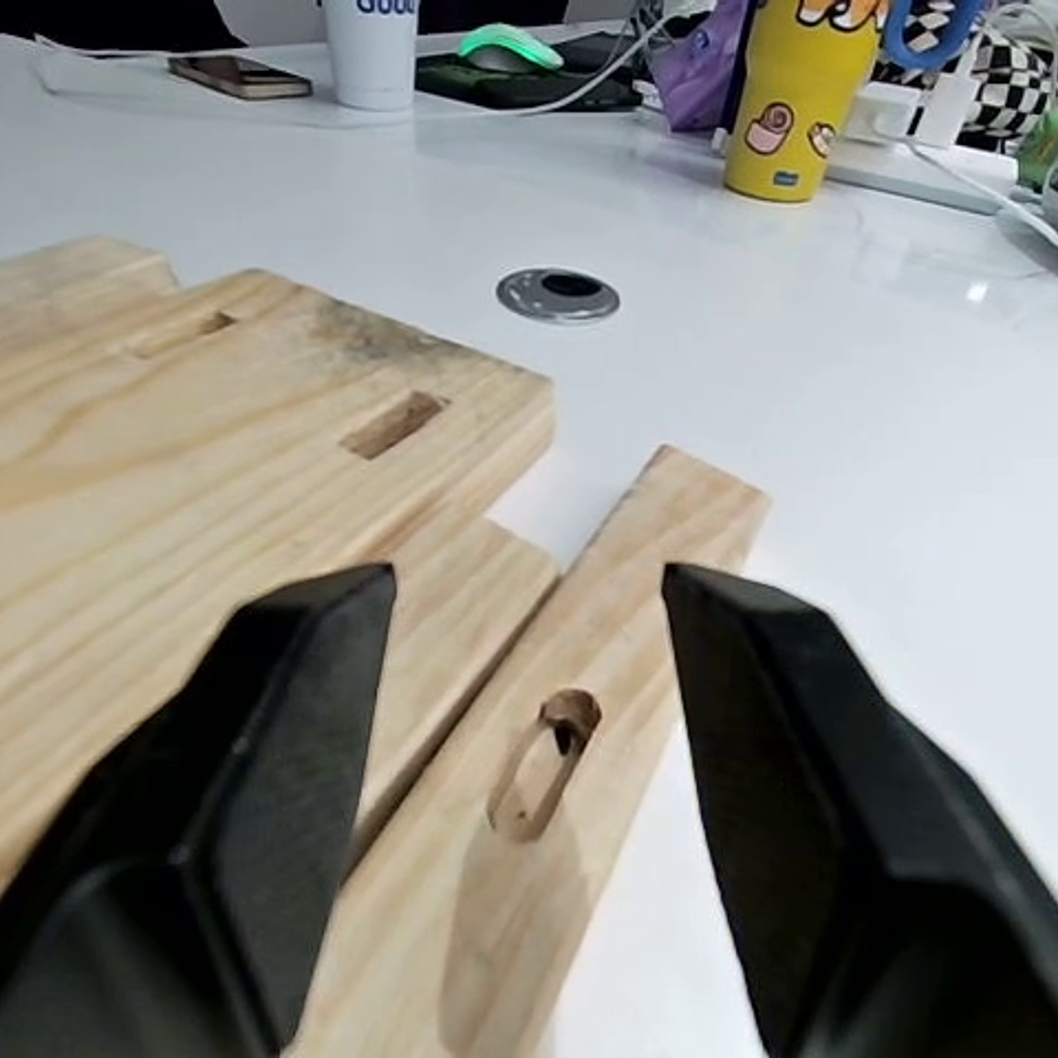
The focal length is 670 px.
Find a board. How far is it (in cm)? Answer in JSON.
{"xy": [461, 915], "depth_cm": 10.0}
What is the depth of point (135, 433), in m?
0.173
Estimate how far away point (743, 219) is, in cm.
43.2
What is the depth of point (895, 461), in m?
0.234
